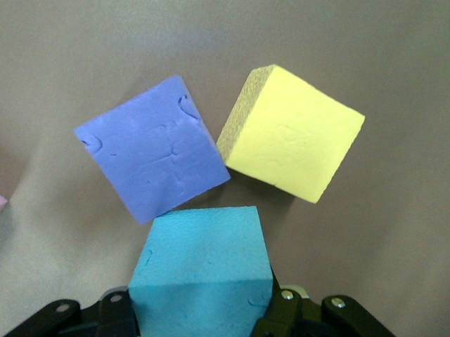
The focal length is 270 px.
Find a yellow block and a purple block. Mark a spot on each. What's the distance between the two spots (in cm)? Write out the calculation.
Yellow block: pixel (291, 134), depth ≈ 14.9 cm
Purple block: pixel (151, 165), depth ≈ 14.3 cm
Offset in the image plane ≈ 7.7 cm
Depth offset = 14.9 - 14.3 = 0.6 cm
Straight-line distance = sqrt(offset in the image plane^2 + depth offset^2) = sqrt(7.7^2 + 0.6^2) = 7.7 cm
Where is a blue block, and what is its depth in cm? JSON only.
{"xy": [200, 271], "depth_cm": 11.3}
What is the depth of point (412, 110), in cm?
21.5
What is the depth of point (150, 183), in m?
0.146
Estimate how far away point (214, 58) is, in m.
0.186
